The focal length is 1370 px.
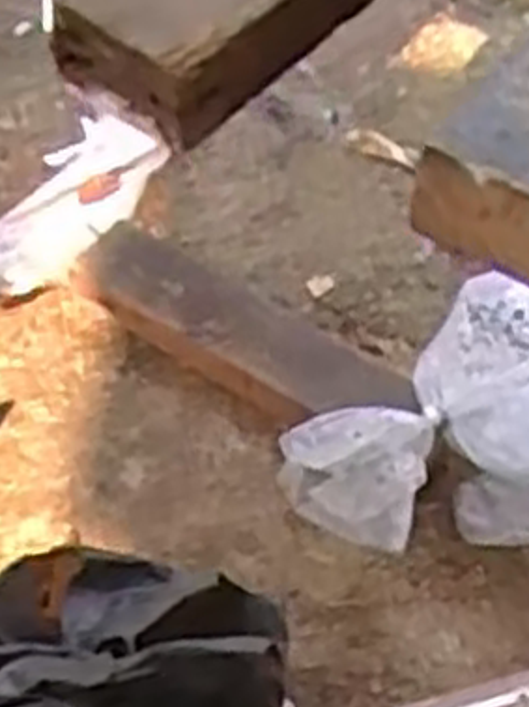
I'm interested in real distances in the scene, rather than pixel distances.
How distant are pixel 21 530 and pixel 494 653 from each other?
28.8 centimetres

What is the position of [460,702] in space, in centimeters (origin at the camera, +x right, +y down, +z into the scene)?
(10.4, 18.5, 71.7)

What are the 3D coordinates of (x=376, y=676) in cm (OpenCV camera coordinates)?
(6.4, 18.4, 77.5)

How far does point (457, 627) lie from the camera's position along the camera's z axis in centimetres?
80.0

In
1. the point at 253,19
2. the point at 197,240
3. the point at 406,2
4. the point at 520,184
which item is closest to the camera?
the point at 520,184

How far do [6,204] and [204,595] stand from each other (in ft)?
1.391

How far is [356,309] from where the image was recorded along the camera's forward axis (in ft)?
3.204

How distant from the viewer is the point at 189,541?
2.742 ft

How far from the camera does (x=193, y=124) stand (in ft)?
1.453

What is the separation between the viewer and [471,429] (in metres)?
0.803

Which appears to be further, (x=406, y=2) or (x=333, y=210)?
(x=406, y=2)

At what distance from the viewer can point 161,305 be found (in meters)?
0.930

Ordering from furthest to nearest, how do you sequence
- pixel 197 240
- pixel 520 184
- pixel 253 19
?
pixel 197 240, pixel 253 19, pixel 520 184

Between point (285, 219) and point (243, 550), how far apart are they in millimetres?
308

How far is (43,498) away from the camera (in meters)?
0.845

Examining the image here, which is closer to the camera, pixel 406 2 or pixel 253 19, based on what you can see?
pixel 253 19

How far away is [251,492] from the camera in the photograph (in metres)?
0.855

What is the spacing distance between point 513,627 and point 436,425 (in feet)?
0.420

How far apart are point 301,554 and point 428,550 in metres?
0.079

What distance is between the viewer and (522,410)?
782mm

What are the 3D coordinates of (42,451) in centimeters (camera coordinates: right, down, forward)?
(-13.8, 6.2, 87.0)

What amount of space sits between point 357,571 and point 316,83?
1.646 ft
